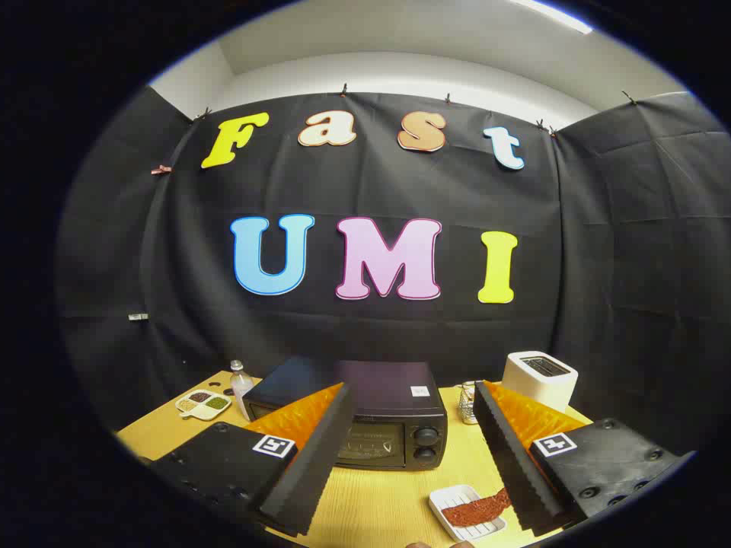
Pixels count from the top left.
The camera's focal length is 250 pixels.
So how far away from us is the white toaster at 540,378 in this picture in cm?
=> 38.9 centimeters.
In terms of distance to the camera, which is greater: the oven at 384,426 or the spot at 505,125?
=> The spot at 505,125.
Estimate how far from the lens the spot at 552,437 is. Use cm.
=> 5.1 centimeters.
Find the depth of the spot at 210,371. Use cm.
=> 80.5 centimeters.
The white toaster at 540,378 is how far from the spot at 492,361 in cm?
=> 47.2 centimeters.
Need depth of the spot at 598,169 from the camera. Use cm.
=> 62.8 centimeters.
